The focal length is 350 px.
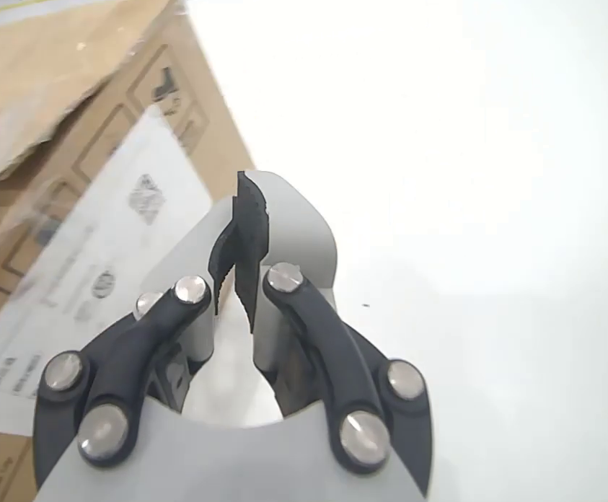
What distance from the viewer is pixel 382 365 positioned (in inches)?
3.10

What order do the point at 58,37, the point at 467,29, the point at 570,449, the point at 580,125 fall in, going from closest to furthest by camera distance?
the point at 58,37, the point at 570,449, the point at 580,125, the point at 467,29

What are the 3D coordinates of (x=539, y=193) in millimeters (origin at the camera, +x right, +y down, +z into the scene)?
(149, -37, 237)

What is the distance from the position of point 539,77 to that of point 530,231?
0.467 feet

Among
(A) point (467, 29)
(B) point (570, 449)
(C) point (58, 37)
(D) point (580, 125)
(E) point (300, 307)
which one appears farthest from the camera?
(A) point (467, 29)

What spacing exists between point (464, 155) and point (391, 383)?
0.229 m

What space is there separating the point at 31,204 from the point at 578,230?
278mm

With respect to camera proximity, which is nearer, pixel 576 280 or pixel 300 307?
pixel 300 307

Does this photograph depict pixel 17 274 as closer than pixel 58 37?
Yes

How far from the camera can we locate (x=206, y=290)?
84 millimetres

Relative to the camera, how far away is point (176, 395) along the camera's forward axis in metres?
0.085

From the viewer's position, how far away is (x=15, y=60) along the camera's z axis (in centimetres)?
13.2

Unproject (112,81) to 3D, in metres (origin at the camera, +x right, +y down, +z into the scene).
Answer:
(-0.073, -0.064, 0.114)

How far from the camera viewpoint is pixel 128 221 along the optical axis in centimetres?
13.6

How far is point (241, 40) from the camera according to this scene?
37.9 cm

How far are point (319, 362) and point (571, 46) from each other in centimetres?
35.9

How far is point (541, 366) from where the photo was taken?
19.8 centimetres

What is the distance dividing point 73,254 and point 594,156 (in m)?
0.308

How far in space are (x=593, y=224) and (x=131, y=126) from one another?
26.1 centimetres

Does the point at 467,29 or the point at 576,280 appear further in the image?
the point at 467,29

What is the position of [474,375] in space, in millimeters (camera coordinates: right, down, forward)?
(87, 64, 202)

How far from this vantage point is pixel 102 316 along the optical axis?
13.5cm

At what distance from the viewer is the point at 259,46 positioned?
36.7cm
